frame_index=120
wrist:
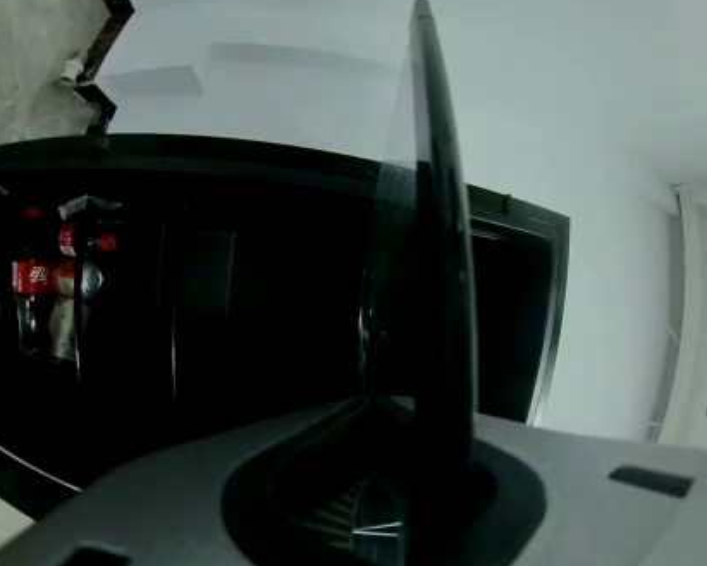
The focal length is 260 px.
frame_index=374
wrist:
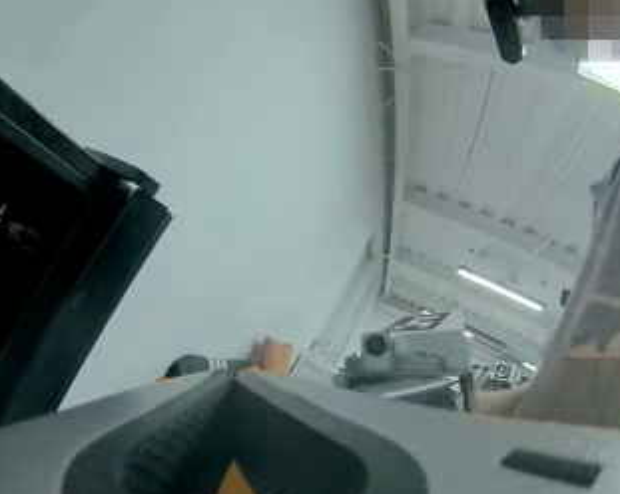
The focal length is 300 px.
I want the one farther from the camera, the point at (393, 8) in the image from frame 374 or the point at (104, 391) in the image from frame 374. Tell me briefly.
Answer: The point at (393, 8) in the image from frame 374 sits farther back.
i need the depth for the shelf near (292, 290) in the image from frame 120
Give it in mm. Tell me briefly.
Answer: Estimated at 474 mm.
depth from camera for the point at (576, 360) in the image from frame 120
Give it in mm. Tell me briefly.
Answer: It's about 776 mm away.
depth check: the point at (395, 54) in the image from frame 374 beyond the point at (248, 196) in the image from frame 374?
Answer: yes
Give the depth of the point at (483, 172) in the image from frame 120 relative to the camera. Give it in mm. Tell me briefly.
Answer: Estimated at 631 mm.
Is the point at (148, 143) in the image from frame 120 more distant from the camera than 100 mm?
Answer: yes
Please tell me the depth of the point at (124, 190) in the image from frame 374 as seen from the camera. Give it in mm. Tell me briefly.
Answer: It's 227 mm away.
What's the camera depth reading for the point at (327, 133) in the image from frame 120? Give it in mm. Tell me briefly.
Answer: Its depth is about 571 mm.
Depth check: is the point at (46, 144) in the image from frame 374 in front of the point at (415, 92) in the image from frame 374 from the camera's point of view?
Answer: yes
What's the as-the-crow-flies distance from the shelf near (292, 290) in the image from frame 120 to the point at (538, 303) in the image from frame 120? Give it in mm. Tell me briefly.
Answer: Roughly 391 mm.
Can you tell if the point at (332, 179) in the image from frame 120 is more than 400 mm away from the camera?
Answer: no
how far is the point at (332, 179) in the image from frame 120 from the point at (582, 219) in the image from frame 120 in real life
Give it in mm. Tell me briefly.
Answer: Somewhere around 993 mm.
